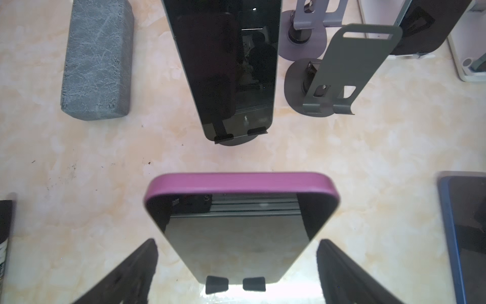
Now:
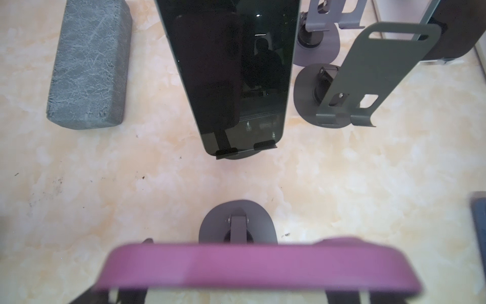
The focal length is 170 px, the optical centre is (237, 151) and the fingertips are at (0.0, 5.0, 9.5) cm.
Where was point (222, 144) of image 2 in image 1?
[219, 130]
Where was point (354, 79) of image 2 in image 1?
[334, 72]
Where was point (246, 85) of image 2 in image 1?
[242, 79]
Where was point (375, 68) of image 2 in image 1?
[350, 63]
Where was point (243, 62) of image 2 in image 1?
[238, 57]
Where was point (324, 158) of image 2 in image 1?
[311, 144]
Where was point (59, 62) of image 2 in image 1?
[70, 58]
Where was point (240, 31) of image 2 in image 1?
[235, 29]
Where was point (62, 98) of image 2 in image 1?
[74, 91]
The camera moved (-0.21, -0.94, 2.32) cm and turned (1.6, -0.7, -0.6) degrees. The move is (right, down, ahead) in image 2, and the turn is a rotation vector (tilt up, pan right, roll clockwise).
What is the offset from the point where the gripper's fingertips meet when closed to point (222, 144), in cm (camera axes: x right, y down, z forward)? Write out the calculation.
In image 1: (219, 130)
Lens distortion: small
With the camera's turn undone = (219, 130) rotated by (-1.6, 0.7, 0.6) degrees = (221, 135)
Disparity in y = 135 − 144 = -9 px, too small to triangulate
Depth by eye ≈ 14.7 cm
Right of the camera = (x − centre x) × depth ÷ focal length = (222 − 237) × 14.7 ÷ 170 = -1.3 cm
Down from the camera = (y − centre y) × depth ÷ focal length = (144 − 151) × 14.7 ÷ 170 = -0.6 cm
From the fingertips = (right, down, depth) − fingertips = (-1.3, -0.6, 14.7) − (0.0, 5.0, 9.5) = (-1.3, -5.6, 5.2) cm
Between the fingers? no
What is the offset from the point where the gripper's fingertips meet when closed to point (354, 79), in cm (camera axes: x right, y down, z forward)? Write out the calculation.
In image 1: (334, 72)
Lens distortion: small
With the camera's turn undone = (334, 72) rotated by (-1.6, 0.7, 0.6) degrees = (336, 78)
Disparity in x = 336 − 354 = -18 px
Pixels from centre = 336 − 237 = 99 px
Depth = (focal length × move right − pixels from centre × move ahead) ÷ disparity = (170 × (-0.21) − 99 × 2.32) ÷ (-18) = (-35.7 − 229.68) ÷ (-18) = -265.38 ÷ (-18) = 14.7 cm
Right of the camera ≈ 10.1 cm
Down from the camera ≈ -5.9 cm
From the fingertips = (right, down, depth) − fingertips = (10.1, -5.9, 14.7) − (0.0, 5.0, 9.5) = (10.1, -10.9, 5.2) cm
Between the fingers? no
